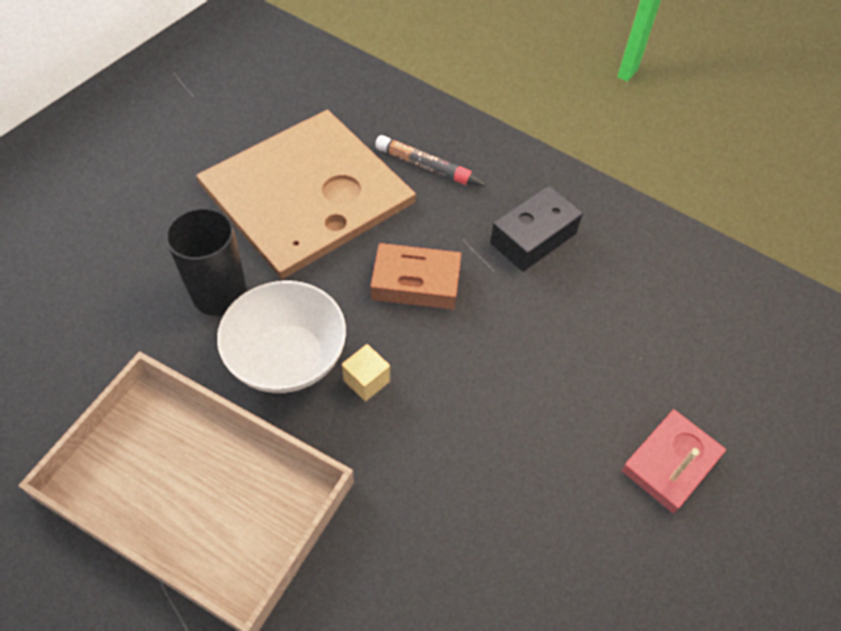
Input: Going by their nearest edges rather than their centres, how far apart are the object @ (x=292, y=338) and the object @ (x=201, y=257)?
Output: 1.8 centimetres
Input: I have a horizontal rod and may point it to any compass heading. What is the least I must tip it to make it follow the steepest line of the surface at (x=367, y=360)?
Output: 0°
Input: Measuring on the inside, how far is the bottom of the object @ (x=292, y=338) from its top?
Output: 3.5 centimetres
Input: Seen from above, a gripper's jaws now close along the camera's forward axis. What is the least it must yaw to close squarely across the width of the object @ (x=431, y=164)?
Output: 28°
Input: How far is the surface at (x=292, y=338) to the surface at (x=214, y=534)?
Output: 17.5 centimetres
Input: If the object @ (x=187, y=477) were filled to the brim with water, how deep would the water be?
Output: 2.1 centimetres
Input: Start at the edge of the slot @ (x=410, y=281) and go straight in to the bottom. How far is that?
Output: 0.7 centimetres
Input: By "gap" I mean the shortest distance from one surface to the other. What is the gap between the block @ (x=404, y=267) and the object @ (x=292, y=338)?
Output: 4.6 centimetres
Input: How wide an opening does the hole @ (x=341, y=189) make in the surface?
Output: 3.9 centimetres
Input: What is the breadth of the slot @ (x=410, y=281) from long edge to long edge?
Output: 1.1 centimetres
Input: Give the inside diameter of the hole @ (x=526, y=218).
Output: 1.4 centimetres
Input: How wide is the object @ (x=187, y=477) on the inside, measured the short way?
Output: 12.4 centimetres
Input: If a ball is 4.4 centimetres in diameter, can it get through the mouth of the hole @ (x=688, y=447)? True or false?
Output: false
